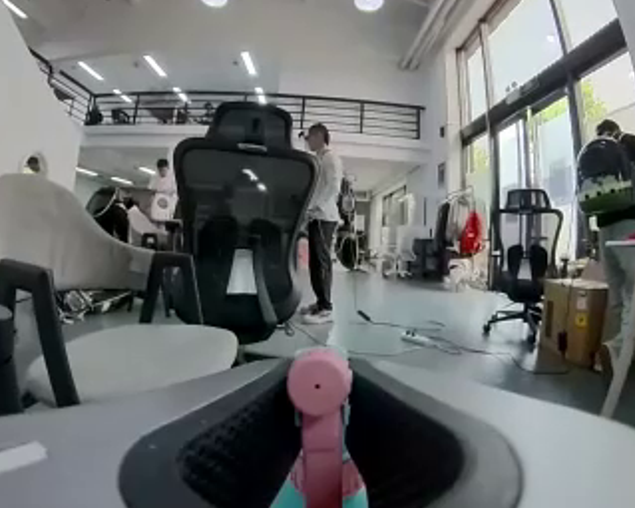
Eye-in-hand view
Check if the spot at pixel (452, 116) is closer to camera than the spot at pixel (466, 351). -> No.
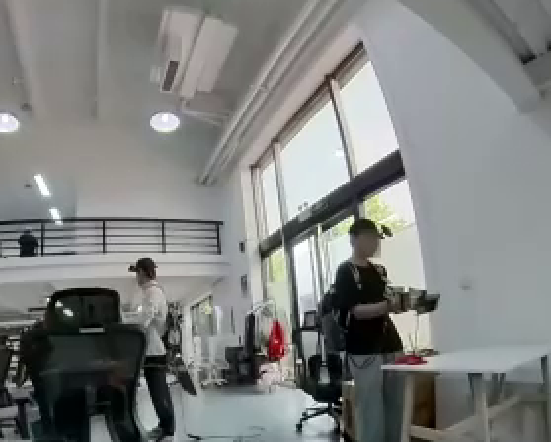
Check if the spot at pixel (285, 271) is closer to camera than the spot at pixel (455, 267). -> No.
